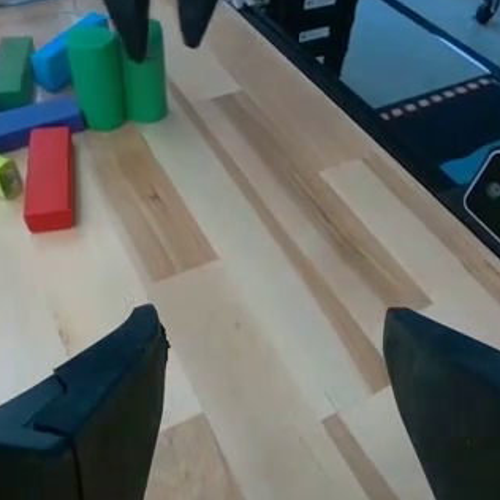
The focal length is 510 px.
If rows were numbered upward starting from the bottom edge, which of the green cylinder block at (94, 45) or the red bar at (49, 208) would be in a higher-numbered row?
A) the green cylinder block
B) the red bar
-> A)
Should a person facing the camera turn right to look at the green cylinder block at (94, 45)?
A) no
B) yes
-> B)
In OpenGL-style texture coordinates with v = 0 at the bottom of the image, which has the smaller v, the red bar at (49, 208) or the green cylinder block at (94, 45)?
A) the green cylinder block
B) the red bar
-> B)
